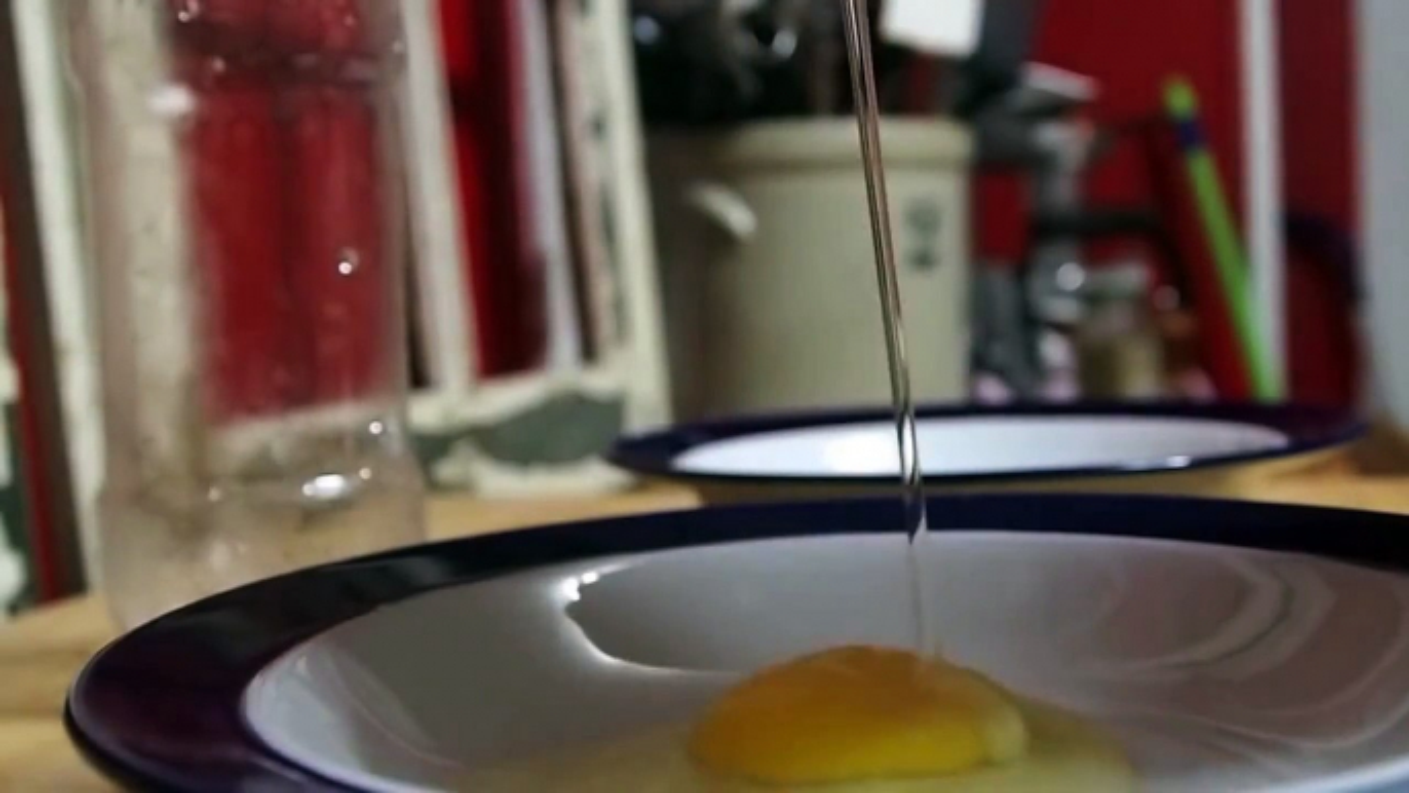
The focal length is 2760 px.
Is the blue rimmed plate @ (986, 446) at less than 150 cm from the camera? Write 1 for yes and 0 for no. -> 1
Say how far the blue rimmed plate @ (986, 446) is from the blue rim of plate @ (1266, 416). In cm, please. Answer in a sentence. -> I'd say 9.4 cm.
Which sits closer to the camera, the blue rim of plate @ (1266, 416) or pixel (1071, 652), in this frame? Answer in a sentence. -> Pixel (1071, 652) is closer.
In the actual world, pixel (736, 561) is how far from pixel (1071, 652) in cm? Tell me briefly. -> Looks like 8.6 cm.
